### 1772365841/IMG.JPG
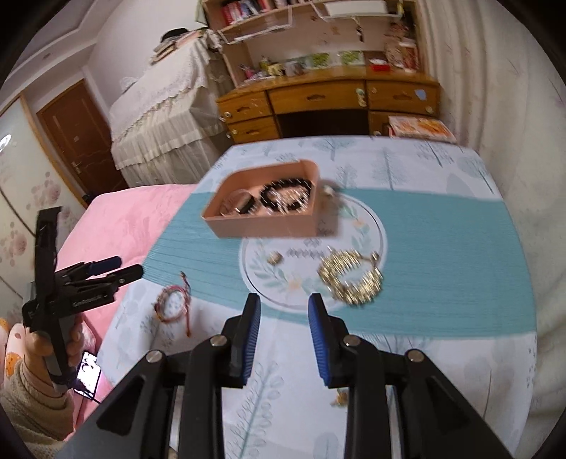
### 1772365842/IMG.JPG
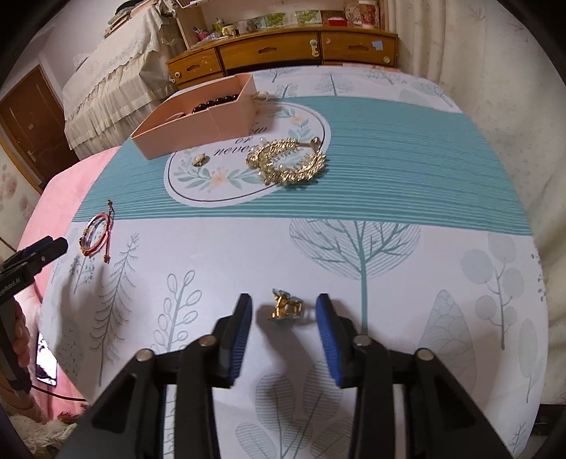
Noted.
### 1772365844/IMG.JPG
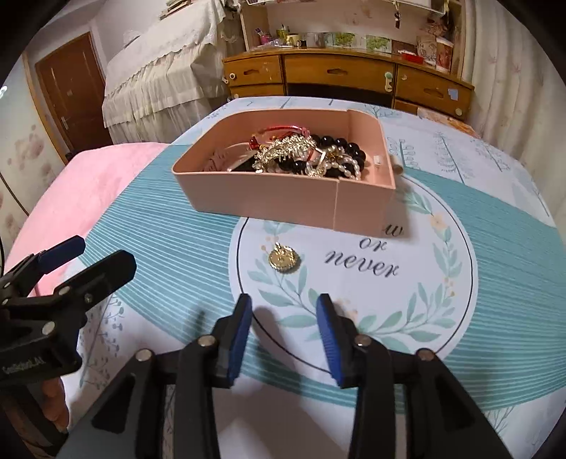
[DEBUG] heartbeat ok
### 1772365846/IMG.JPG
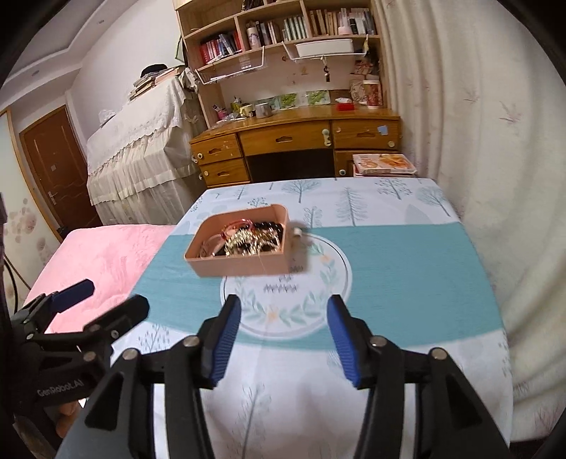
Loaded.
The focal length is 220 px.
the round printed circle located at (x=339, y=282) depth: 0.301 metres
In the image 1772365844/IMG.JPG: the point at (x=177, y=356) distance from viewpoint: 0.071 metres
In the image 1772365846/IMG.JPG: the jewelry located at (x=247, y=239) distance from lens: 0.371 metres
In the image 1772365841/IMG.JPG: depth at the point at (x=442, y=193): 0.278 metres
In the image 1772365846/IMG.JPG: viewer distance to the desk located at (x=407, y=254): 0.309 metres
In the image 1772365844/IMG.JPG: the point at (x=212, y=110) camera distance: 1.025 metres
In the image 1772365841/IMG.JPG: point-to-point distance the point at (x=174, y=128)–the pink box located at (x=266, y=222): 1.348 metres
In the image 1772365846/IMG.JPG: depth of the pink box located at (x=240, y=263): 0.325 metres
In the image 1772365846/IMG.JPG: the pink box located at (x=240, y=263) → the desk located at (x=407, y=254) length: 0.266 metres
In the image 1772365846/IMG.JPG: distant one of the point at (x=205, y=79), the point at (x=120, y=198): the point at (x=120, y=198)
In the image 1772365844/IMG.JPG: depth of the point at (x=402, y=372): 0.062 metres
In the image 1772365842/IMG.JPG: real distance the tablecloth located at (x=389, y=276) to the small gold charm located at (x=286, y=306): 0.071 metres
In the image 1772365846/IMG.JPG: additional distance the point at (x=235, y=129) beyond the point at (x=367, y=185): 0.563 metres
